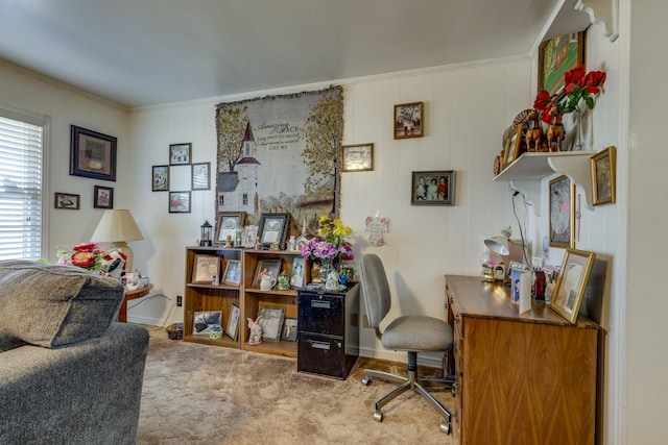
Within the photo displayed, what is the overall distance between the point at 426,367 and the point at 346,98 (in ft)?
8.19

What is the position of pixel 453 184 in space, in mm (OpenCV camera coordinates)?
(1001, -315, 2463)

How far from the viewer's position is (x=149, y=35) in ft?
6.94

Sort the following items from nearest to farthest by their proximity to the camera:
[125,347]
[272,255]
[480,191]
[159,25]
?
[125,347] → [159,25] → [480,191] → [272,255]

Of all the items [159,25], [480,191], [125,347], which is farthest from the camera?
[480,191]

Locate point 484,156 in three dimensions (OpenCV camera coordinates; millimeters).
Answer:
(1236, -539, 2410)

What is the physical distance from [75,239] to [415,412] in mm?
3545

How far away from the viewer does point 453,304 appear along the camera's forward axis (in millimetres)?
1675

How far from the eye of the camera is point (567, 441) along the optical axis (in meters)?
1.26

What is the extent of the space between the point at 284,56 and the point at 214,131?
126 cm

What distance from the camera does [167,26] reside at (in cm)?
201

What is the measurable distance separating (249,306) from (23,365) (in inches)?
80.2

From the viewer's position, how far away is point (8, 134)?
254 cm

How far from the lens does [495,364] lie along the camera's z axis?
1.34m

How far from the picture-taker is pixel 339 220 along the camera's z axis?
8.81 ft

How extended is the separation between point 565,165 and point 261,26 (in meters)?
2.01

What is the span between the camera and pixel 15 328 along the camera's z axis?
97 cm

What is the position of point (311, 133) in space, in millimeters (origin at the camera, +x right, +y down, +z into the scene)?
(-217, -859, 2846)

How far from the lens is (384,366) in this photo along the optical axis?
8.18ft

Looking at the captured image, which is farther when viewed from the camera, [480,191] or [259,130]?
[259,130]

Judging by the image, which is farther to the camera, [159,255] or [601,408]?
[159,255]

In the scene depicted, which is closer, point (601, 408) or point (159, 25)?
point (601, 408)

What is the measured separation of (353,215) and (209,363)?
1.79 metres
